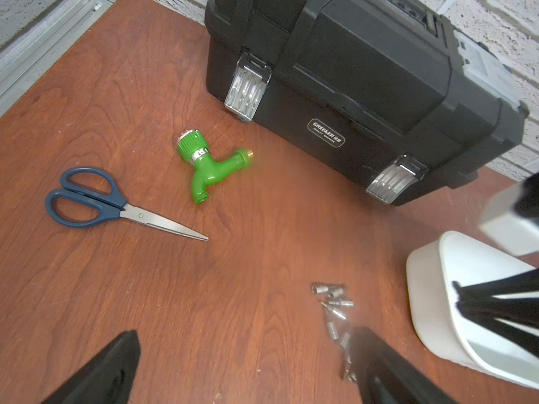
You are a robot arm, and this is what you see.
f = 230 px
<question>alignment move for the black toolbox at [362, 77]? No need to be exact. Write numbers in words.</question>
<answer>Right fourteen centimetres, up ten centimetres</answer>
<question>Check whether the green pipe fitting lies right of the TCP.</question>
<answer>No</answer>
<question>How far must I push the gripper forward so the fingertips line up with the black toolbox? No need to be exact. Write numbers in words.</question>
<answer>Twenty-four centimetres</answer>
<question>Would moving the gripper 11 centimetres in its pointing direction leave it still before the green pipe fitting?</question>
<answer>Yes</answer>
